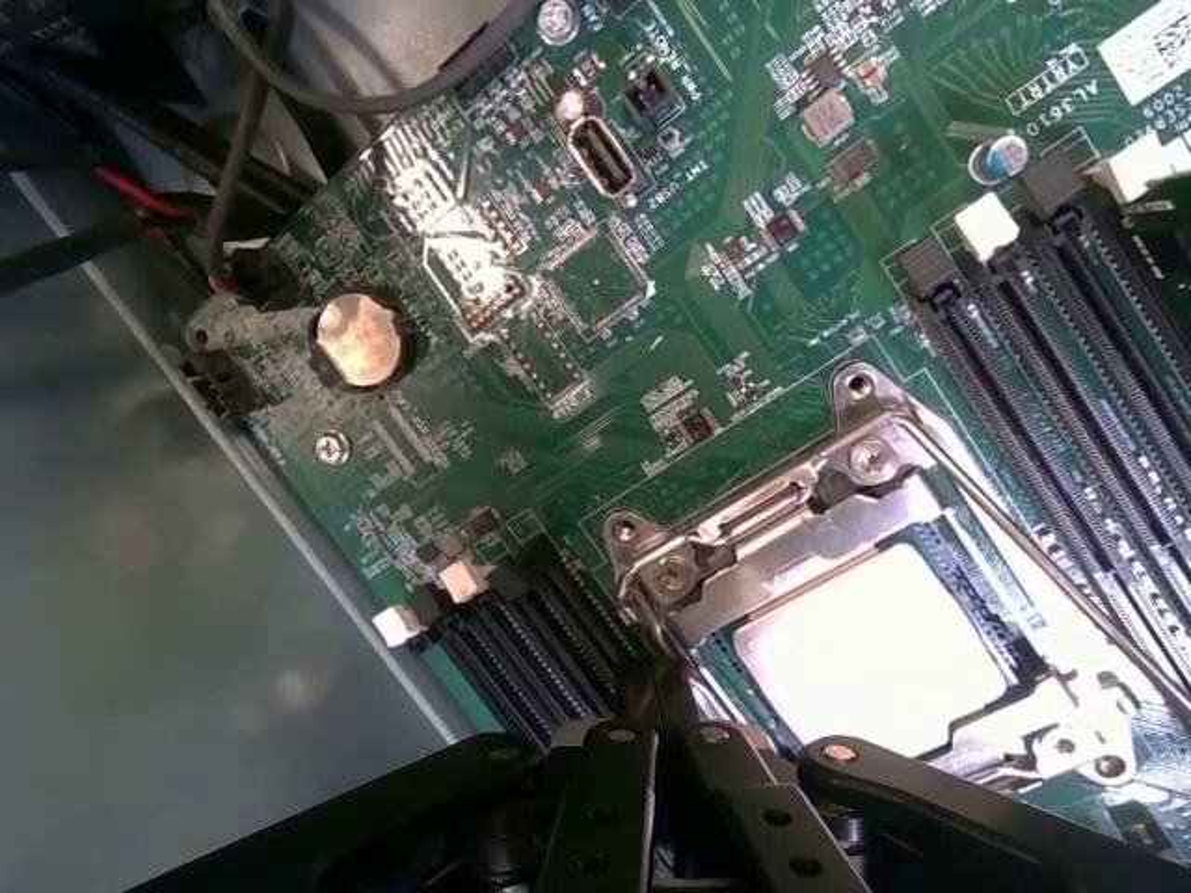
The real-world width of the cpu at pixel (894, 652) is close to 4.3cm.
A string stretched from the cpu at pixel (894, 652) to the green motherboard at pixel (561, 279) would measure 10.1cm.
